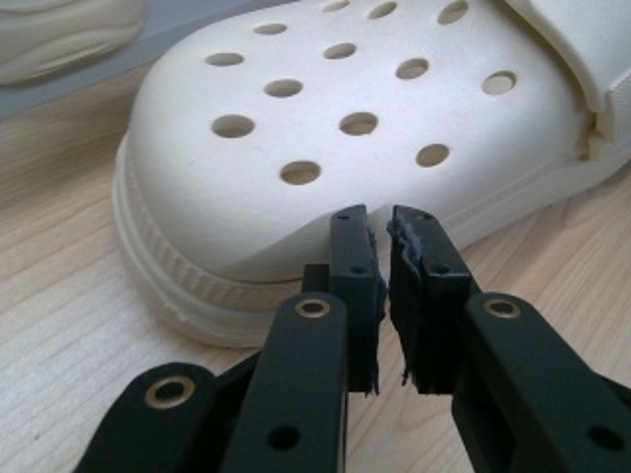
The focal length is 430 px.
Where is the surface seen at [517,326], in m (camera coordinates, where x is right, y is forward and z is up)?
(0.032, 0.065, -0.014)

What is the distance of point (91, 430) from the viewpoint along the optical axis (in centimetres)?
12.3

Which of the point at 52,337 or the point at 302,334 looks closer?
the point at 302,334

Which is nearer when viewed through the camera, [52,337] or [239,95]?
[239,95]

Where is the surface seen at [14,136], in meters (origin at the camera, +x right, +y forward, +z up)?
(-0.107, 0.157, 0.036)

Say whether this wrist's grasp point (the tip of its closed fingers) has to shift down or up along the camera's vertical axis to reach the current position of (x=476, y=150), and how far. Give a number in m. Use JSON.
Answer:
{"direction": "up", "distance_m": 0.023}

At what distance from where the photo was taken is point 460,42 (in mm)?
116

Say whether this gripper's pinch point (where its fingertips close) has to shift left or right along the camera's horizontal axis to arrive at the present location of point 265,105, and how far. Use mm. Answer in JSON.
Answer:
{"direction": "left", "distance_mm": 27}

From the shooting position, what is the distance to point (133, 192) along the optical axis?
0.104 meters

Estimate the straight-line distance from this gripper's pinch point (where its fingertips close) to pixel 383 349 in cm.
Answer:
5.7

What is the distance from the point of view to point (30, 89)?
0.157 meters

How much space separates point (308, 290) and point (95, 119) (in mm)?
131

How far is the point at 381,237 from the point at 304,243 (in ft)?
0.061

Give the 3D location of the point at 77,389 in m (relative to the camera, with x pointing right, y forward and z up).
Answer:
(-0.069, 0.127, -0.044)

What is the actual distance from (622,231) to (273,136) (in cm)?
20.2

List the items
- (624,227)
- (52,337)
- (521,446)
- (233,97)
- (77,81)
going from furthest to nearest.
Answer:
1. (624,227)
2. (77,81)
3. (52,337)
4. (233,97)
5. (521,446)

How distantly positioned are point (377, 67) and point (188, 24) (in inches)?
4.56

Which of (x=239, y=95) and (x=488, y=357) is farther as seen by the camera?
(x=239, y=95)

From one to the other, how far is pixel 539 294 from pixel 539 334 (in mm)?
134

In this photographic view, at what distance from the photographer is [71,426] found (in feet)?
0.403

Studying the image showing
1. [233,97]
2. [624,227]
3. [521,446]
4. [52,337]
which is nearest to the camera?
[521,446]

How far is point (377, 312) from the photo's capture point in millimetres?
78

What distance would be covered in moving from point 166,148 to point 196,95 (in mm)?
16

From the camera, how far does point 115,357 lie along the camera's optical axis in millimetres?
133

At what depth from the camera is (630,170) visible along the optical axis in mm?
233

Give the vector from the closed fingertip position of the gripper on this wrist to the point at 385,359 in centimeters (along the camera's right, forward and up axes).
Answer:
(0.9, 4.1, -4.2)

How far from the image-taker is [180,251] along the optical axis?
96 mm
